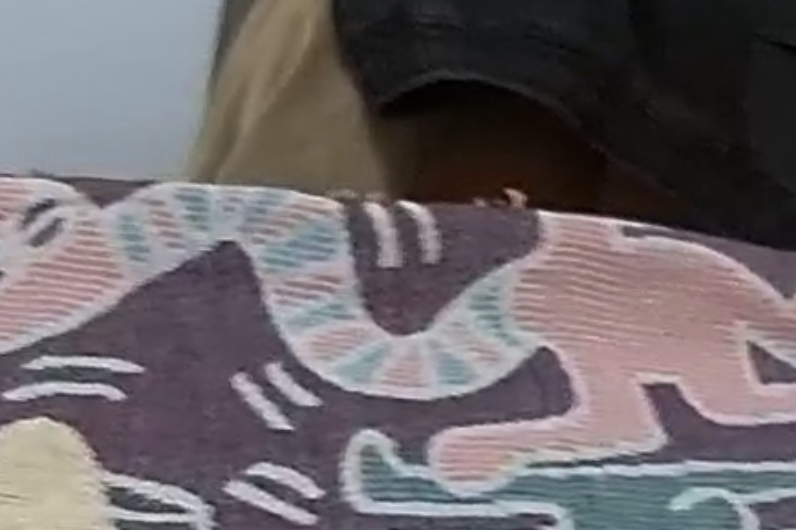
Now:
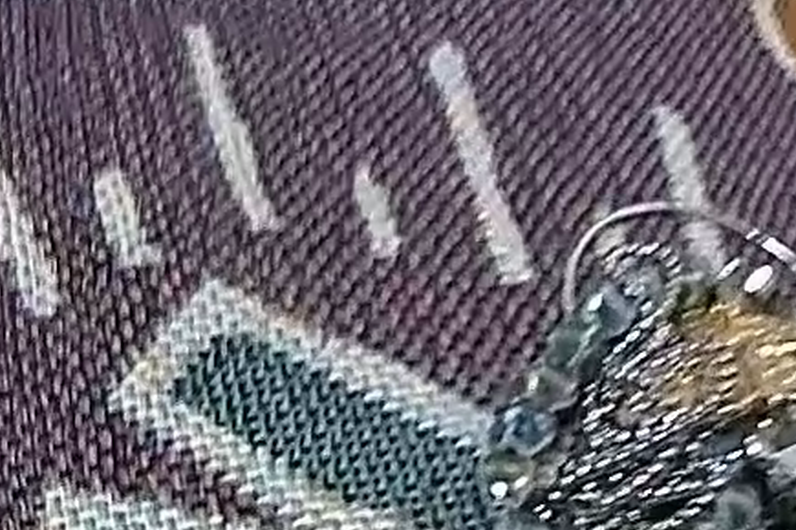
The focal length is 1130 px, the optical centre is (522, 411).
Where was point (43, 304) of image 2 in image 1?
out of view
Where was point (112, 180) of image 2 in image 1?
out of view
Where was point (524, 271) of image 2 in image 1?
out of view
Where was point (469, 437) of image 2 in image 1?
out of view
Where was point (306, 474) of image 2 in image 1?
out of view
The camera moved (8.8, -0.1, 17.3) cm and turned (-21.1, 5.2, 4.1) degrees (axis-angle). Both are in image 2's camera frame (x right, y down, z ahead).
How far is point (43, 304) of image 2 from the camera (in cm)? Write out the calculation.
Match in image 1: out of view, so can't triangulate
Estimated depth ~ 16.0 cm
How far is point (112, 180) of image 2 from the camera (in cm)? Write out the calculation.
Match in image 1: out of view, so can't triangulate
Estimated depth ~ 17.6 cm
